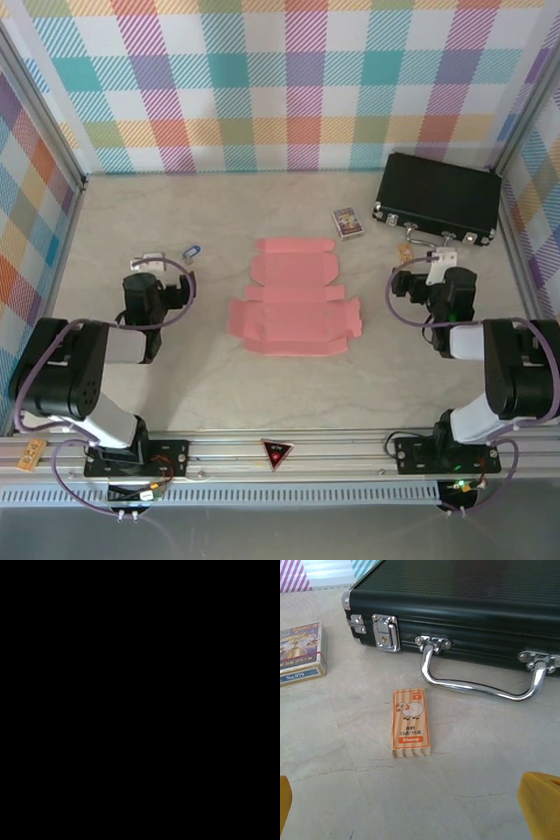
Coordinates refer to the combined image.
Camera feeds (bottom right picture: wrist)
Find the depth of the block at (410, 723). Reply in plain English. -> I'd say 18.2 cm.
what sideways move puts the gripper in line with the block at (410, 723)? Reply in plain English. -> About 0.6 cm right.
